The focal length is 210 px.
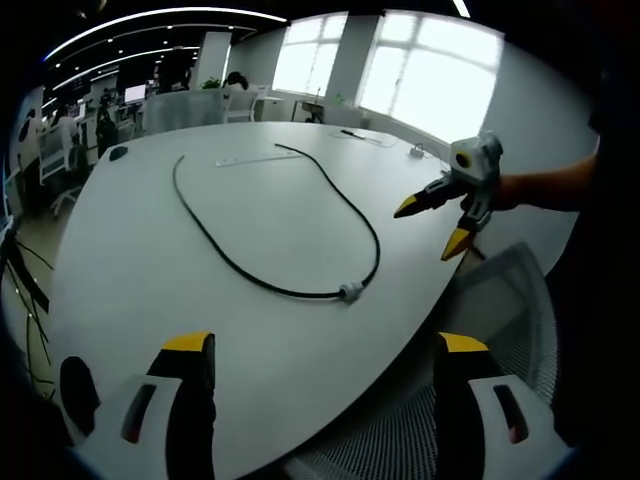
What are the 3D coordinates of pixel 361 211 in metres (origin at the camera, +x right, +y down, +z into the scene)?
(0.087, -0.070, 0.473)

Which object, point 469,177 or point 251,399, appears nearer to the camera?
point 251,399

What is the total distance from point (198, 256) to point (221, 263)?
39 millimetres

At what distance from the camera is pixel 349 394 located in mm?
178

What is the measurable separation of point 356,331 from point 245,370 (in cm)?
13.8

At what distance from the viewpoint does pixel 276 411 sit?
0.491 feet

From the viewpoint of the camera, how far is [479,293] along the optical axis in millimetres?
288

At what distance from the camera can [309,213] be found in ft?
1.367

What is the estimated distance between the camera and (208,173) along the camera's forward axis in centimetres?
46.1

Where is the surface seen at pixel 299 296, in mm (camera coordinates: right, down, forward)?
(-30, 68, 260)

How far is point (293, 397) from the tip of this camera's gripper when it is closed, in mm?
110

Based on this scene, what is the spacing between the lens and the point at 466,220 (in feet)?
0.797

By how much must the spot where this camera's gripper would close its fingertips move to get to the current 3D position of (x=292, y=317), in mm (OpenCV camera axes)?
(-40, 30, 122)

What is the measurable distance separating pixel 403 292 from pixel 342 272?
0.337 feet

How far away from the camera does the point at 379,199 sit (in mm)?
552

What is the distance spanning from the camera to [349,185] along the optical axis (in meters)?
0.576

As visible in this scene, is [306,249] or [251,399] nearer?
[251,399]

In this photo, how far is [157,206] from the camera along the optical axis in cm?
32.2

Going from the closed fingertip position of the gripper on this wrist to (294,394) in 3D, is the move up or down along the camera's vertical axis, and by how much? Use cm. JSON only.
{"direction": "down", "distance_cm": 9.1}

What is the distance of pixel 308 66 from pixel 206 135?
3809 millimetres

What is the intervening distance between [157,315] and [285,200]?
328 millimetres

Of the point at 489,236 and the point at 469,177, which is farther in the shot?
the point at 489,236

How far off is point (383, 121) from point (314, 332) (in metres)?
3.058

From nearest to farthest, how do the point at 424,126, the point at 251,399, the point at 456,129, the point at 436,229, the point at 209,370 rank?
the point at 209,370
the point at 251,399
the point at 436,229
the point at 456,129
the point at 424,126

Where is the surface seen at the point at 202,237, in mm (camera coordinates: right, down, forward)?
(-191, -8, 297)

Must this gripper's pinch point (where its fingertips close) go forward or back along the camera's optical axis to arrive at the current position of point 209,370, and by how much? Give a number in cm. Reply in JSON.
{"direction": "back", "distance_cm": 4.3}

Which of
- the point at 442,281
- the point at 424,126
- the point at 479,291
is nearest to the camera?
the point at 479,291
